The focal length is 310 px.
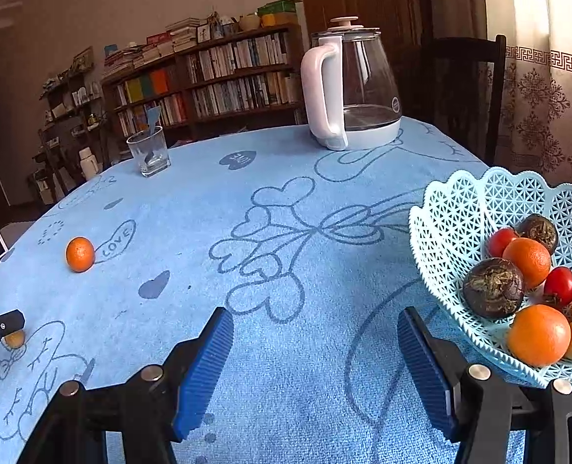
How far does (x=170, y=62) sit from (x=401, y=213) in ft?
7.176

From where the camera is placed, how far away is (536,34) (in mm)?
573

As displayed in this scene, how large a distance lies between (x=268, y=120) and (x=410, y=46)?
3.532 feet

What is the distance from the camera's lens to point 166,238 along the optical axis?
1.063ft

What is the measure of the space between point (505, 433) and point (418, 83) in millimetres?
2090

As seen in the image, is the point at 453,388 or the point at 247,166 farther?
the point at 247,166

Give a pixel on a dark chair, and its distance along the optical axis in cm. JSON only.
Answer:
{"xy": [465, 79], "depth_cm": 96.3}

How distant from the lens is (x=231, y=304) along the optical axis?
226 mm

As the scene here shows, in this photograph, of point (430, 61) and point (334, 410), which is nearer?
point (334, 410)

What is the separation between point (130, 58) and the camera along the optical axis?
5.961 feet

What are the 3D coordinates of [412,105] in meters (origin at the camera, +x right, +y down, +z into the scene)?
(0.817, -0.842, 1.770)

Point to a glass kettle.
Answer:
[356,94]

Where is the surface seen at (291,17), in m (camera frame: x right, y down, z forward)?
(0.003, -1.335, 1.556)

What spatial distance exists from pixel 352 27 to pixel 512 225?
355mm

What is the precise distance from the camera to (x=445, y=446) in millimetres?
106

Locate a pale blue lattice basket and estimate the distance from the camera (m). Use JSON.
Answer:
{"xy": [465, 188], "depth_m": 0.220}

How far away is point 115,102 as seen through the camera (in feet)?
6.999

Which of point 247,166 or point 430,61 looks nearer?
point 247,166

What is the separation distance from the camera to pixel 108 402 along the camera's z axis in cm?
6.5

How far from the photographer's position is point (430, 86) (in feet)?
3.784

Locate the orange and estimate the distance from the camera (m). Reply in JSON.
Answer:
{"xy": [79, 254], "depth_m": 0.290}
